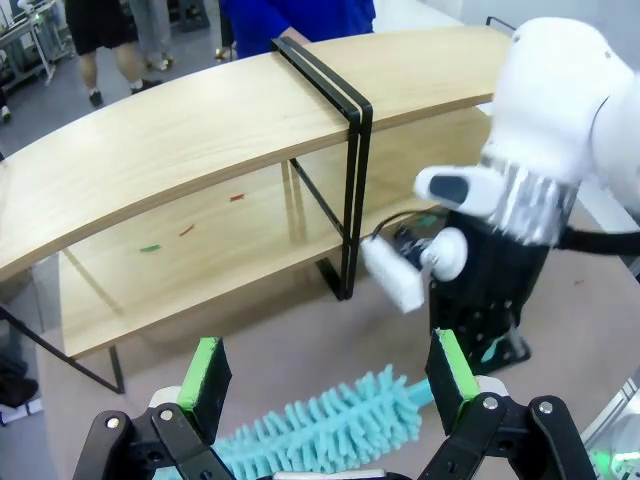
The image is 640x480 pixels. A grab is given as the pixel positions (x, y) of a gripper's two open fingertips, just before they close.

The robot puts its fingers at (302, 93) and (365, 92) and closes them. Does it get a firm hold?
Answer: Yes

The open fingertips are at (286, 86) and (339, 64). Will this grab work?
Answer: Yes

